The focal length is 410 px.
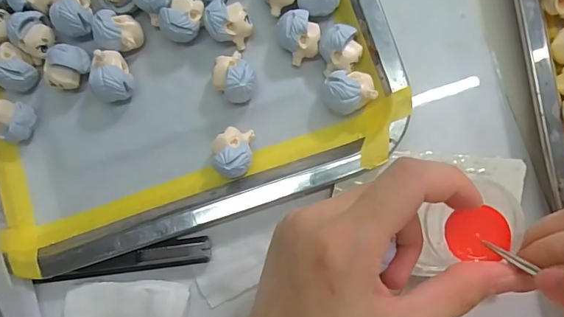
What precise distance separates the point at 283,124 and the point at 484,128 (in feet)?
0.390

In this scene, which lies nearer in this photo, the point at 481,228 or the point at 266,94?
the point at 481,228

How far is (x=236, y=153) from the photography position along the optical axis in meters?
0.227

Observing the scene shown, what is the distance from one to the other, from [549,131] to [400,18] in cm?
10.6

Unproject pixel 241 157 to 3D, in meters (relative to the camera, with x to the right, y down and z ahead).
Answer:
(-0.023, -0.001, 0.229)

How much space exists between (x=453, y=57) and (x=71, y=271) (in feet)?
0.846

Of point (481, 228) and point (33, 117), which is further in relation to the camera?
point (33, 117)

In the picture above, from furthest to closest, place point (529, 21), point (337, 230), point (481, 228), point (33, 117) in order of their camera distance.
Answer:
1. point (33, 117)
2. point (529, 21)
3. point (481, 228)
4. point (337, 230)

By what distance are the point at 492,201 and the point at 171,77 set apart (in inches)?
7.87

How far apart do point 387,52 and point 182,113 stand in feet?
0.412

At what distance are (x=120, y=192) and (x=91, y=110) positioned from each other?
54 mm

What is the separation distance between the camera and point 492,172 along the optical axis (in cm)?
23.2

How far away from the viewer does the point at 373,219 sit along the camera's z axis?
0.474 feet

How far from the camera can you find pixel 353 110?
23.3 centimetres

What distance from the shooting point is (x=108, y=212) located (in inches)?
9.83

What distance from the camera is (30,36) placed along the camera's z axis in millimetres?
243

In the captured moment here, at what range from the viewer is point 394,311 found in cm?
15.4

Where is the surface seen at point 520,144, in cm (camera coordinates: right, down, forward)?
(13.9, -0.8, 24.1)

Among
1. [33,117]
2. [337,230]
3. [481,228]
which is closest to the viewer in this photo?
[337,230]

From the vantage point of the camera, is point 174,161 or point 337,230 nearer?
point 337,230

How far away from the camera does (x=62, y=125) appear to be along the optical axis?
0.845ft

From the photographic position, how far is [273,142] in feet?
0.814

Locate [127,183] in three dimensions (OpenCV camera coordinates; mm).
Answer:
(-93, 15, 250)
